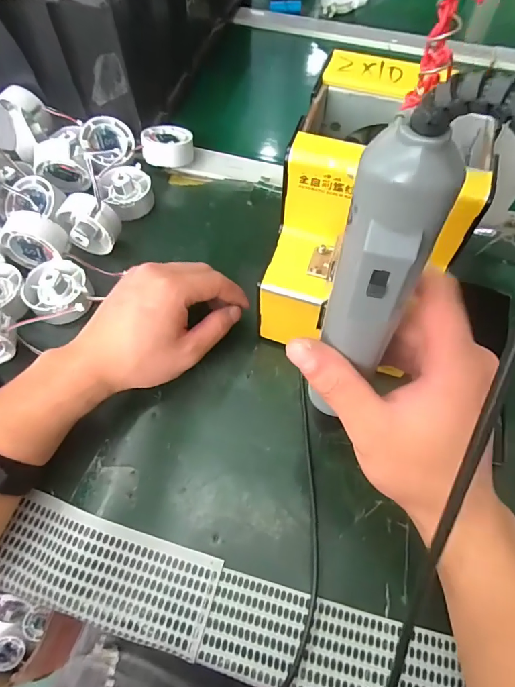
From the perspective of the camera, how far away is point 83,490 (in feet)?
0.970

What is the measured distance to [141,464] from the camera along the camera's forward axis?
0.305 m

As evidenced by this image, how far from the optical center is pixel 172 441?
1.034 feet

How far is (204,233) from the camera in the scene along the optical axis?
0.430 m

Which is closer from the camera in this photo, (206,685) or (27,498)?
(27,498)

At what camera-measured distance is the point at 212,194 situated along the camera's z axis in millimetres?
449

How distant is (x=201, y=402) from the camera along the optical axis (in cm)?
33.2

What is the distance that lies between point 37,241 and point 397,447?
1.113 ft

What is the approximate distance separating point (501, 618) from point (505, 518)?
45 millimetres

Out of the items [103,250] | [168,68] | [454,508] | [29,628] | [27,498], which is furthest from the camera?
[29,628]

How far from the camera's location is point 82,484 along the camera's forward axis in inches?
11.72

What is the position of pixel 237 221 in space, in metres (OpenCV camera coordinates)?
(-0.021, -0.125, 0.428)

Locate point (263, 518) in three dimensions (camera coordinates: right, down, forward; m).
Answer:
(0.004, 0.123, 0.291)

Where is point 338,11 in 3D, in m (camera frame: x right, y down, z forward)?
(0.124, -0.508, 0.636)

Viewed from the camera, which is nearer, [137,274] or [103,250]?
[137,274]

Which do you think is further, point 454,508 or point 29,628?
point 29,628

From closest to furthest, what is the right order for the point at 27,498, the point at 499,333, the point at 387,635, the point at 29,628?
the point at 387,635 < the point at 27,498 < the point at 499,333 < the point at 29,628

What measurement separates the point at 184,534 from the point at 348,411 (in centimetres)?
16.2

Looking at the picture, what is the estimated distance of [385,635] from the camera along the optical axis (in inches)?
9.83

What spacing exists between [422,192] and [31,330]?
345mm

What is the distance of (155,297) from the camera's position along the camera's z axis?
0.914 feet

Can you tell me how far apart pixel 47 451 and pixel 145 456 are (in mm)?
66

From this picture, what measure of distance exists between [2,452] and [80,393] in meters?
0.057
